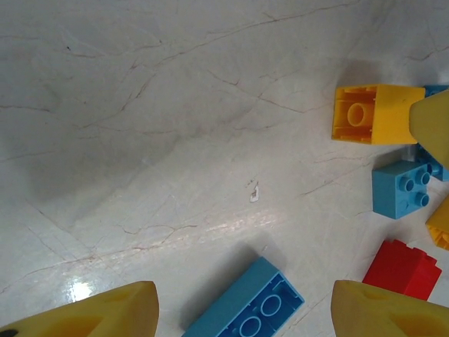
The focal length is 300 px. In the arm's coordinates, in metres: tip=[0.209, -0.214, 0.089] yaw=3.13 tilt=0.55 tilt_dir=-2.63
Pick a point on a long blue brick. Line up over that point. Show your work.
Long blue brick: pixel (242, 315)
Spot straight below the gripper: (177, 228)
Error right in the image ≈ 0.028 m
Error up in the image ≈ -0.049 m
Image right, in the arm's axes = (cos(yaw), sin(yaw)) = (cos(3.13), sin(3.13)) = (-1.000, 0.012)
Image up, in the arm's axes = (-sin(yaw), cos(yaw)) = (-0.012, -1.000)
Move = error right × image right + error up × image up = 0.028 × (-1.000, 0.012) + (-0.049) × (-0.012, -1.000) = (-0.027, 0.049) m
New position = tip + move = (0.209, -0.214) + (-0.027, 0.049) = (0.182, -0.165) m
Length of the move = √((-0.027)² + 0.049²) = 0.056 m
Lined up before moving (within 0.02 m)? 0.056 ≥ 0.02, so no
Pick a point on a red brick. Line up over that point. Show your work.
Red brick: pixel (401, 268)
Spot straight below the gripper: (177, 228)
Error right in the image ≈ 0.153 m
Error up in the image ≈ -0.049 m
Image right, in the arm's axes = (cos(yaw), sin(yaw)) = (cos(3.13), sin(3.13)) = (-1.000, 0.012)
Image up, in the arm's axes = (-sin(yaw), cos(yaw)) = (-0.012, -1.000)
Move = error right × image right + error up × image up = 0.153 × (-1.000, 0.012) + (-0.049) × (-0.012, -1.000) = (-0.152, 0.051) m
New position = tip + move = (0.209, -0.214) + (-0.152, 0.051) = (0.057, -0.163) m
Length of the move = √((-0.152)² + 0.051²) = 0.160 m
Lined up before moving (within 0.02 m)? 0.160 ≥ 0.02, so no
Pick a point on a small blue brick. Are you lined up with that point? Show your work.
Small blue brick: pixel (401, 189)
Spot straight below the gripper: (177, 228)
Error right in the image ≈ 0.142 m
Error up in the image ≈ 0.010 m
Image right, in the arm's axes = (cos(yaw), sin(yaw)) = (cos(3.13), sin(3.13)) = (-1.000, 0.012)
Image up, in the arm's axes = (-sin(yaw), cos(yaw)) = (-0.012, -1.000)
Move = error right × image right + error up × image up = 0.142 × (-1.000, 0.012) + 0.010 × (-0.012, -1.000) = (-0.142, -0.008) m
New position = tip + move = (0.209, -0.214) + (-0.142, -0.008) = (0.067, -0.222) m
Length of the move = √((-0.142)² + (-0.008)²) = 0.142 m
Lined up (within 0.02 m)? 0.142 ≥ 0.02, so no
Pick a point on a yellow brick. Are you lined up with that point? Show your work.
Yellow brick: pixel (369, 113)
Spot straight below the gripper: (177, 228)
Error right in the image ≈ 0.099 m
Error up in the image ≈ 0.058 m
Image right, in the arm's axes = (cos(yaw), sin(yaw)) = (cos(3.13), sin(3.13)) = (-1.000, 0.012)
Image up, in the arm's axes = (-sin(yaw), cos(yaw)) = (-0.012, -1.000)
Move = error right × image right + error up × image up = 0.099 × (-1.000, 0.012) + 0.058 × (-0.012, -1.000) = (-0.100, -0.057) m
New position = tip + move = (0.209, -0.214) + (-0.100, -0.057) = (0.109, -0.271) m
Length of the move = √((-0.100)² + (-0.057)²) = 0.115 m
Lined up (within 0.02 m)? 0.115 ≥ 0.02, so no
